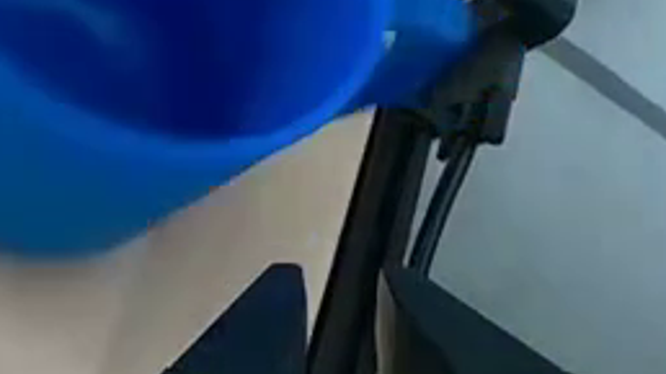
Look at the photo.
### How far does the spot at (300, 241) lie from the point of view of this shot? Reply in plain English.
From the viewpoint of this photo, the spot at (300, 241) is 9.4 inches away.

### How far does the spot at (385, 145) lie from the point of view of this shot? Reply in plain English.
From the viewpoint of this photo, the spot at (385, 145) is 10.4 inches away.

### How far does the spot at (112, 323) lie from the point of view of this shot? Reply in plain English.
From the viewpoint of this photo, the spot at (112, 323) is 7.9 inches away.

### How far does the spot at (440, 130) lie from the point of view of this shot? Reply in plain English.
From the viewpoint of this photo, the spot at (440, 130) is 10.3 inches away.

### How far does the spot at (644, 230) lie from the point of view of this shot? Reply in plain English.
From the viewpoint of this photo, the spot at (644, 230) is 63.7 inches away.

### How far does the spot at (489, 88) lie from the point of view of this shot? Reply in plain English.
From the viewpoint of this photo, the spot at (489, 88) is 9.9 inches away.

